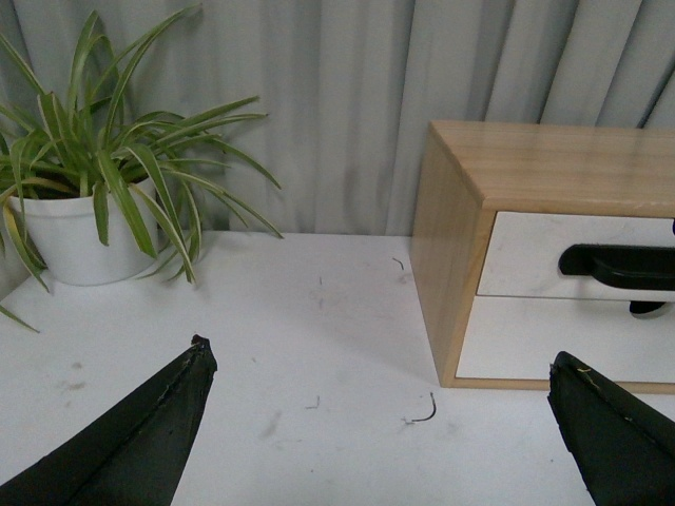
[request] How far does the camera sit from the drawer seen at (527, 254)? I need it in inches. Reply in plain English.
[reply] The drawer seen at (527, 254) sits 13.4 inches from the camera.
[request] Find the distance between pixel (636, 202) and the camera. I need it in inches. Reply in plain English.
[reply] The image puts pixel (636, 202) at a depth of 12.7 inches.
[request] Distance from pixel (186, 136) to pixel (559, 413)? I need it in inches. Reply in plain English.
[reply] The direct distance between pixel (559, 413) and pixel (186, 136) works out to 23.7 inches.
